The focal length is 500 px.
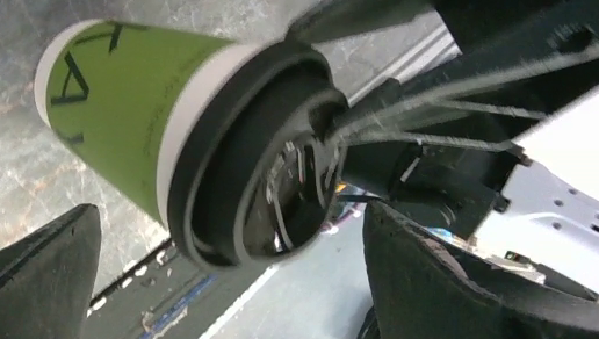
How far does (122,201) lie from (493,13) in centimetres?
21.1

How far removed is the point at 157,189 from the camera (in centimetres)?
15.6

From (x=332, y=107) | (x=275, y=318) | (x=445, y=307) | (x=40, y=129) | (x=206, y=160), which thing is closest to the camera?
(x=445, y=307)

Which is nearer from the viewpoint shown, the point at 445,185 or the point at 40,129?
the point at 40,129

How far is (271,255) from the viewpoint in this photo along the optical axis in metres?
0.181

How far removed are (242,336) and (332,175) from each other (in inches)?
12.78

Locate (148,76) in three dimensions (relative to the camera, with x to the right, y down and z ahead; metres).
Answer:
(-0.053, -0.032, 0.167)

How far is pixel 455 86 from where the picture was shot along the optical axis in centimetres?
17.3

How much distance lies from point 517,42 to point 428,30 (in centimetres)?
45.6

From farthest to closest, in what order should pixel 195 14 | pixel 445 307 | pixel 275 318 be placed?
pixel 275 318, pixel 195 14, pixel 445 307

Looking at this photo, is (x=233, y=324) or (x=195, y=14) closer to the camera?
(x=195, y=14)

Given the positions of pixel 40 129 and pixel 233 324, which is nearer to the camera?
pixel 40 129

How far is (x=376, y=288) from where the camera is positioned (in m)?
0.135

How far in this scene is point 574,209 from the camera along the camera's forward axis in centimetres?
40.0

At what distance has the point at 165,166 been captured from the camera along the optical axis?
0.151 meters

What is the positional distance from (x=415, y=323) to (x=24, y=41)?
187 mm

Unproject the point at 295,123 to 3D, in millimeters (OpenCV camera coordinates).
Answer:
(-2, -15, 161)

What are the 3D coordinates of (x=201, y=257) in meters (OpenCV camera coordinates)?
(-0.033, 0.029, 0.166)

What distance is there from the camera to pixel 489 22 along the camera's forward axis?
0.691 feet

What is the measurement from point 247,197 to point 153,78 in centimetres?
5.3

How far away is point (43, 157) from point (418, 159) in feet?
1.014

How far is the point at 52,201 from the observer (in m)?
0.241

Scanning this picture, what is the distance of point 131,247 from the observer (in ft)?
1.000
